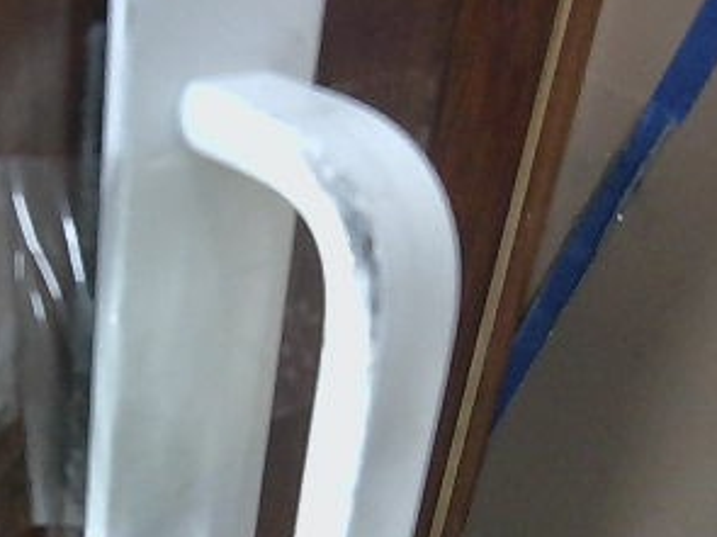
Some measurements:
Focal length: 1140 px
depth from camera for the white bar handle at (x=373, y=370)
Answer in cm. ~11.6 cm
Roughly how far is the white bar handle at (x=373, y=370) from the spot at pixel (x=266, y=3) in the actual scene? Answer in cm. ~4.5 cm
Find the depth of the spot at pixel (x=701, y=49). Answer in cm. ~25.8 cm
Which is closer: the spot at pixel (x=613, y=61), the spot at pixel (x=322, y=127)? the spot at pixel (x=322, y=127)
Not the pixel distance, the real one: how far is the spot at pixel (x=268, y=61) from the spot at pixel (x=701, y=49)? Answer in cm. ~15.1 cm
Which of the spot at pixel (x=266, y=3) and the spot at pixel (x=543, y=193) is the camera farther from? the spot at pixel (x=543, y=193)
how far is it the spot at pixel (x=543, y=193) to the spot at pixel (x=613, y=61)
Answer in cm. ~3.4 cm
